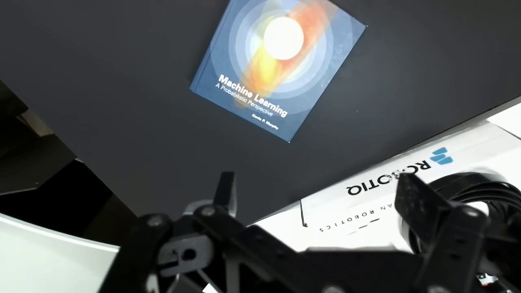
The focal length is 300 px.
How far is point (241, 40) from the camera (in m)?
0.488
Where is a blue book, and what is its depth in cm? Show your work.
Pixel: (281, 84)
Endpoints: (219, 24), (329, 82)
Size in pixels = √((329 - 219)² + (82 - 24)²) = 124 px
Actual size ≈ 20.6 cm
Distance = focal length · actual size / size in pixels = 300 · 20.6 / 124 = 49.8 cm
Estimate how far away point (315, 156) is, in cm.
63.2
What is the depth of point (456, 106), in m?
0.581
